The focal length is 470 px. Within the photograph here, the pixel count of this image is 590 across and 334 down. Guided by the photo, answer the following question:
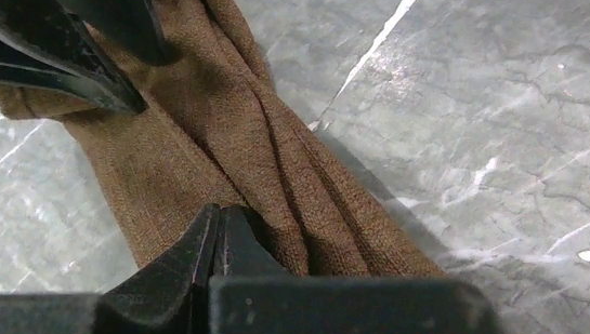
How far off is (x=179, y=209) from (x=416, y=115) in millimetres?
84

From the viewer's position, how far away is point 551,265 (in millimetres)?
124

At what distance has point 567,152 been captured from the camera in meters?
0.131

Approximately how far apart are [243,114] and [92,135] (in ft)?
0.222

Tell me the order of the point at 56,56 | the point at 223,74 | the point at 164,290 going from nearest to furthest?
the point at 164,290 < the point at 56,56 < the point at 223,74

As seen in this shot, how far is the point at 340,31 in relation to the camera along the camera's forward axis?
17.1 cm

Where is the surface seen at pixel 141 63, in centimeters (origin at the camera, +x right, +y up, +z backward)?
(-6.3, 4.2, -18.5)

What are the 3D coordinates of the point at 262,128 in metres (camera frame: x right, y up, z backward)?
(-0.011, 0.013, -0.154)

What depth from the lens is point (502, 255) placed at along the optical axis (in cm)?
12.9

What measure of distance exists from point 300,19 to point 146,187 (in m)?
0.086

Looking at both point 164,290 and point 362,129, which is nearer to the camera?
point 164,290

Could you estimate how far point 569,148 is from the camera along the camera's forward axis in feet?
0.428

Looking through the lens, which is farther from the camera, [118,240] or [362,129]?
[118,240]

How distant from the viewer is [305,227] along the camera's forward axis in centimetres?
14.0

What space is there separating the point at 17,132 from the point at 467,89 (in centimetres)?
21.8

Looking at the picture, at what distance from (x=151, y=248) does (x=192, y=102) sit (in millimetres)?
56

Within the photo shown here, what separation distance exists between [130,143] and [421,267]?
0.365 ft

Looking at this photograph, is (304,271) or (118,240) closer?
(304,271)

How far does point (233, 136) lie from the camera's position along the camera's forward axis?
15.8 cm

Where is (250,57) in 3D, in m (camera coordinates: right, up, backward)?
(-0.017, 0.041, -0.174)

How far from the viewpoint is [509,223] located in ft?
0.429

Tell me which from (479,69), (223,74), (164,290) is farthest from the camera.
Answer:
(223,74)

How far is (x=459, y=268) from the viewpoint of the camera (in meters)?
0.132
